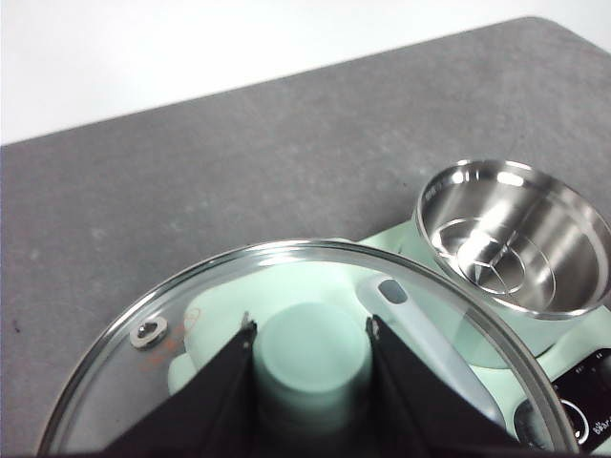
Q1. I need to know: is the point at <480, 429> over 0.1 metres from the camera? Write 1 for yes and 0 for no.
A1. 0

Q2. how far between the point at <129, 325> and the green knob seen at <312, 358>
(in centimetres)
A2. about 8.7 centimetres

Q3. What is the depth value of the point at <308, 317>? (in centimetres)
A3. about 11.1 centimetres

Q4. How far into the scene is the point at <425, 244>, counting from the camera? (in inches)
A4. about 13.0 inches

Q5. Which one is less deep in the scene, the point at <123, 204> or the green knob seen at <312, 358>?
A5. the green knob seen at <312, 358>

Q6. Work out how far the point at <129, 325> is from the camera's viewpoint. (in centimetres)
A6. about 15.8 centimetres

